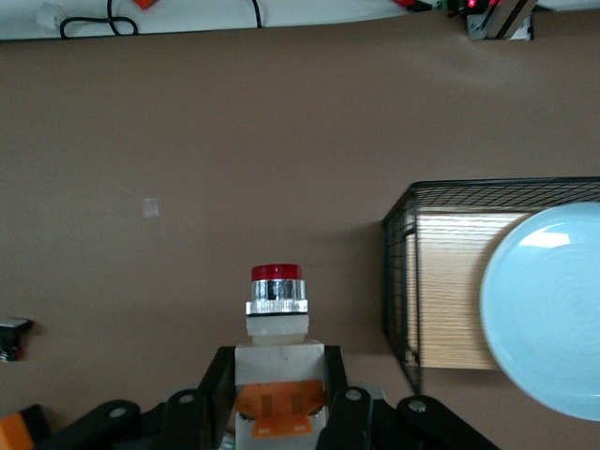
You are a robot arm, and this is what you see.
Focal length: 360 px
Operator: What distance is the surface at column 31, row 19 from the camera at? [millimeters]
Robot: I'd estimate 600 millimeters.
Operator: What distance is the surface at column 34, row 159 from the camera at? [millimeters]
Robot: I'd estimate 587 millimeters.
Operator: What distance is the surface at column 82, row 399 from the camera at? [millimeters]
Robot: I'd estimate 550 millimeters.
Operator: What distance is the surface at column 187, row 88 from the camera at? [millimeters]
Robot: I'd estimate 561 millimeters.
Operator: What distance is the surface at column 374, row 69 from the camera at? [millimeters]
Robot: I'd estimate 525 millimeters.
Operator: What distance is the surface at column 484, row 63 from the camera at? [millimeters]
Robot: I'd estimate 506 millimeters.
